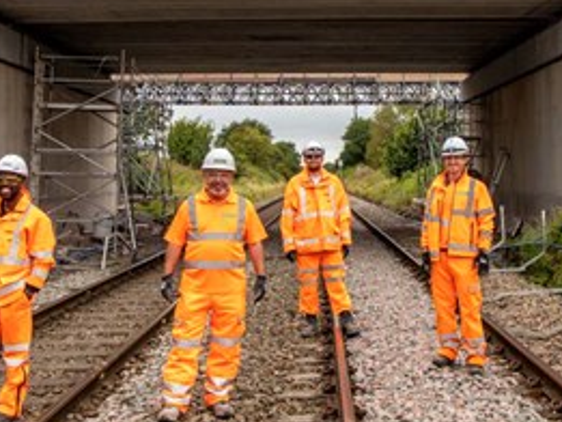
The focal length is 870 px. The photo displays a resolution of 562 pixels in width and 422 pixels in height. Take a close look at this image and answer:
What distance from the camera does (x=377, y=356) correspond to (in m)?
7.65

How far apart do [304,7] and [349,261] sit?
182 inches

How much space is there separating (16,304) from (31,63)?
1174 cm

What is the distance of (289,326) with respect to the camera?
9.36 meters

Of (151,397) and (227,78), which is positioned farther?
(227,78)

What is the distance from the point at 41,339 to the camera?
9.00m

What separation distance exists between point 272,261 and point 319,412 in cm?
1014

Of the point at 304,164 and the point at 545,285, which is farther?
the point at 545,285

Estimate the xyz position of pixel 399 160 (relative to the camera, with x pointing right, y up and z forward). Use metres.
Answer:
(6.83, 2.91, 49.27)

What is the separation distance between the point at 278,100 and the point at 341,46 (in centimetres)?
2846

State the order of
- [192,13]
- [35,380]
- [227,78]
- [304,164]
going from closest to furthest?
[35,380]
[304,164]
[192,13]
[227,78]

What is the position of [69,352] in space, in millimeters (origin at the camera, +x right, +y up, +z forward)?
(-1948, -1298, 8347)

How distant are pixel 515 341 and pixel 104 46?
44.9 feet

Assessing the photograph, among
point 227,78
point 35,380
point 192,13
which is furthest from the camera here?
point 227,78

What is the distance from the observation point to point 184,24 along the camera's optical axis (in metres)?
16.3

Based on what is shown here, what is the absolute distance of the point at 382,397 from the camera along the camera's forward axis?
6.30 meters

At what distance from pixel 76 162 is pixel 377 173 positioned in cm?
5171

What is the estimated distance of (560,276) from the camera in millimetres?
11859

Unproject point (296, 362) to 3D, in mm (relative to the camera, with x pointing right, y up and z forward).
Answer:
(140, -1296, 7571)

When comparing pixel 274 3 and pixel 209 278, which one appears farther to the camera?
pixel 274 3

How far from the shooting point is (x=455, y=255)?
6990mm

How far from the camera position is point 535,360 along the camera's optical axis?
22.1ft

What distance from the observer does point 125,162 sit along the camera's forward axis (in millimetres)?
18817
